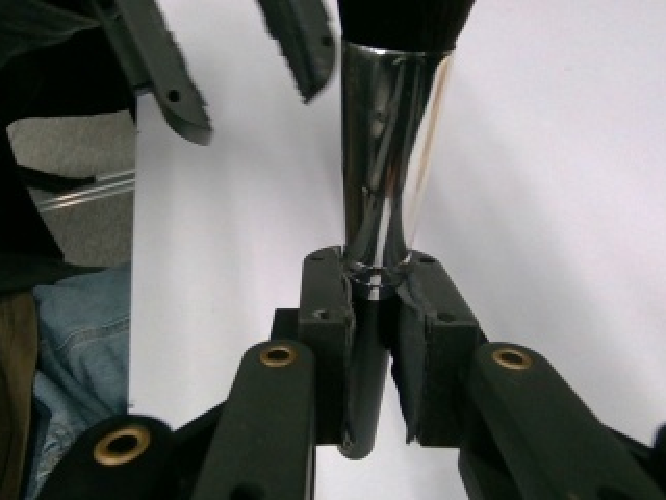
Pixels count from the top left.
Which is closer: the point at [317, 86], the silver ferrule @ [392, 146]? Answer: silver ferrule @ [392, 146]
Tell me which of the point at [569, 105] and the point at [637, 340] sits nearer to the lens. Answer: point at [637, 340]
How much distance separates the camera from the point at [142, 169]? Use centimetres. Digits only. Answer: 30.3
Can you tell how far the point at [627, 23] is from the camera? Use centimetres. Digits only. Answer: 32.5
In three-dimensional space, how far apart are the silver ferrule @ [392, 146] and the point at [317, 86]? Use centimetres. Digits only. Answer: 7.2
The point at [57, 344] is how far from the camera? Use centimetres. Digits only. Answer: 34.7
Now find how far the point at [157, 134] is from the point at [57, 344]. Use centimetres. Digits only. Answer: 18.2
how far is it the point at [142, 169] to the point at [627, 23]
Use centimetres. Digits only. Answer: 35.6
